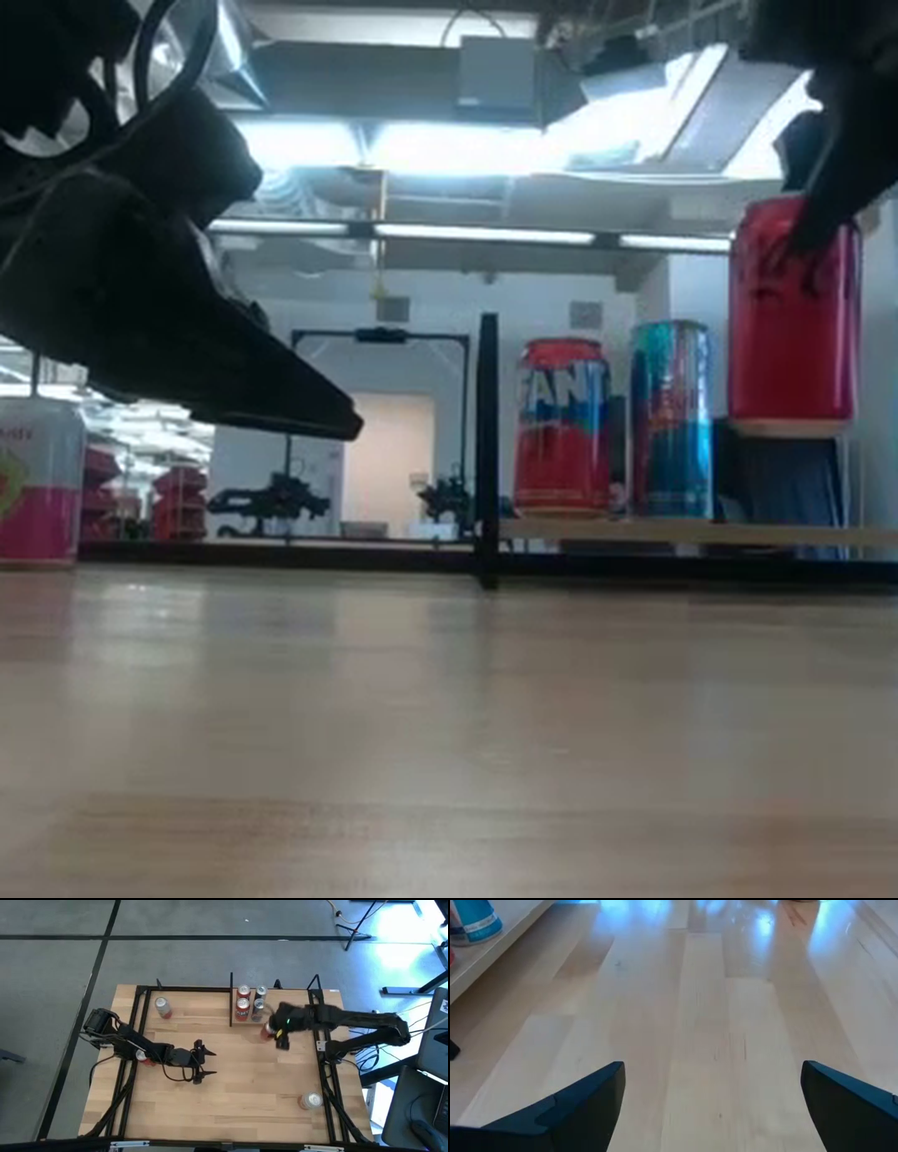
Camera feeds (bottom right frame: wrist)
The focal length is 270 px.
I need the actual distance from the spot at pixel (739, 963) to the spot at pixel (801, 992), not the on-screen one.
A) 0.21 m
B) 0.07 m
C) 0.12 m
B
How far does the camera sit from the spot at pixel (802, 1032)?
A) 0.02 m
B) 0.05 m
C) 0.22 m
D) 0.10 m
C
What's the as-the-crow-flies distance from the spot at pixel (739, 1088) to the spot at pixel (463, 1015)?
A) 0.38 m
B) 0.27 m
B
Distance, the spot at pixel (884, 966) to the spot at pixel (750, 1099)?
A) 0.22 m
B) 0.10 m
A
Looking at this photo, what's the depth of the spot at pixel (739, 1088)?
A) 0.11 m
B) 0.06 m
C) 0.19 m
C
